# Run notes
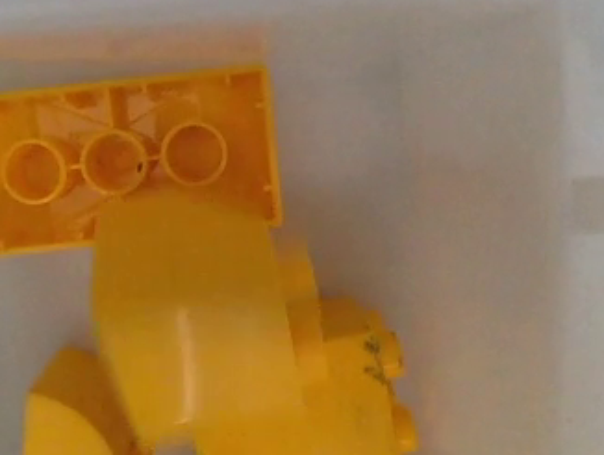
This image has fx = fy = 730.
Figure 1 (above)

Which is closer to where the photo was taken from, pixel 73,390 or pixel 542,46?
pixel 542,46
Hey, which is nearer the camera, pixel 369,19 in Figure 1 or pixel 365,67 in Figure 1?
pixel 369,19 in Figure 1
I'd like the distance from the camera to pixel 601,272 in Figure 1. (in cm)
9.5 centimeters
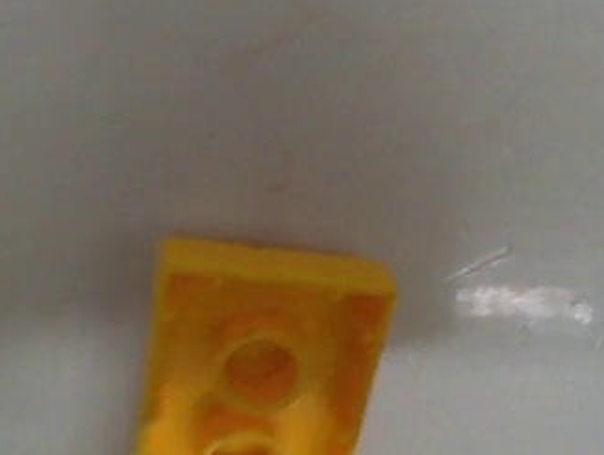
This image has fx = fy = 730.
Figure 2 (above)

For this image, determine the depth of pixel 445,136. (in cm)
10.5 centimeters
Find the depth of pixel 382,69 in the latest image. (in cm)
10.0 centimeters
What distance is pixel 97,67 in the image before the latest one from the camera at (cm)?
13.7 centimeters
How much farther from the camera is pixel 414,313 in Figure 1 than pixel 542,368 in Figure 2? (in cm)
4.3 centimeters
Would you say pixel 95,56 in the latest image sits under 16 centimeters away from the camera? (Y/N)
Y
